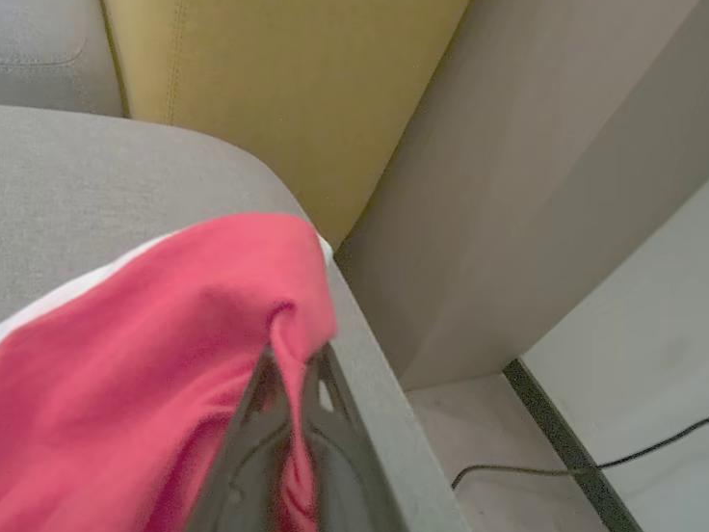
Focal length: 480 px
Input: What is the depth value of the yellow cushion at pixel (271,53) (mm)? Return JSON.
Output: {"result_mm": 443}
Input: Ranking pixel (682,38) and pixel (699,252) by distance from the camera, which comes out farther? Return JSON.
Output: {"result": "pixel (699,252)"}
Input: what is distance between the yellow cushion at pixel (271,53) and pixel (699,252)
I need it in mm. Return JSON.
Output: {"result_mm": 535}
